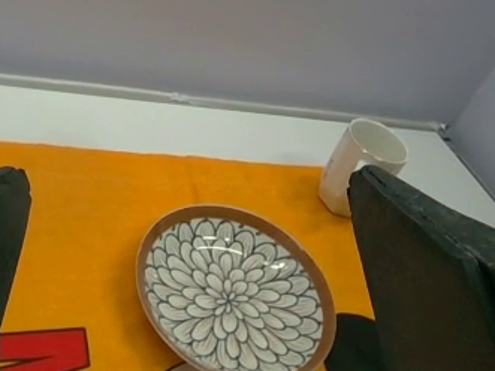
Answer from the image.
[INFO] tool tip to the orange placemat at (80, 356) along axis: 7 cm
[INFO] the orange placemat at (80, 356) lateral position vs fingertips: left 10 cm
